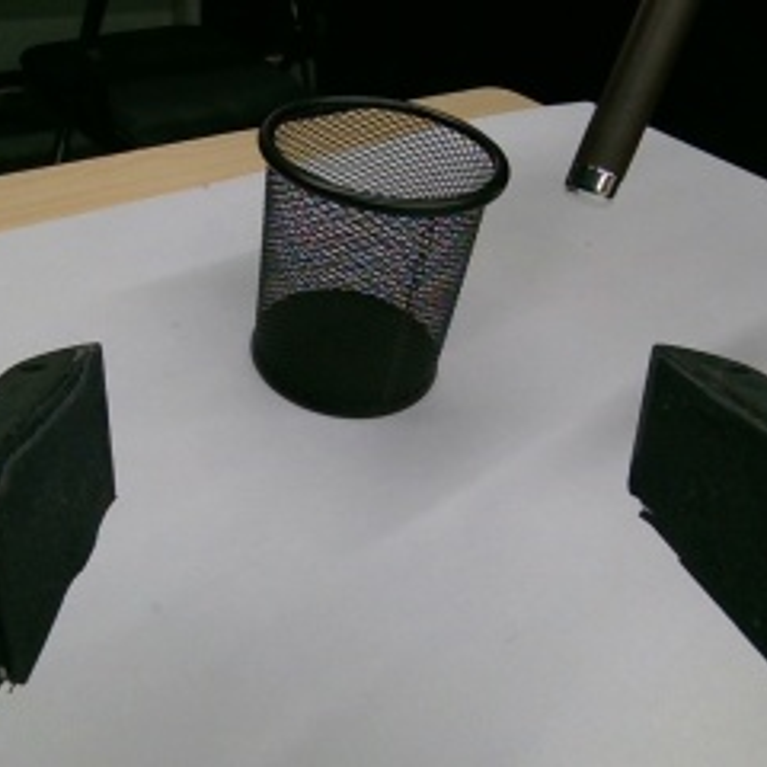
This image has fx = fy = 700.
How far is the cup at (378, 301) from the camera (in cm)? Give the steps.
Real size ≈ 12.6 cm
Edges: (375, 414), (385, 101)
Size in the image = √((385 − 375)² + (414 − 101)²) = 313 px
Depth = focal length × real size / size in the image = 700 × 12.6 / 313 = 28.2 cm
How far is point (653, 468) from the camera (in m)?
0.098
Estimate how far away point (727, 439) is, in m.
0.083
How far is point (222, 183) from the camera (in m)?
0.417
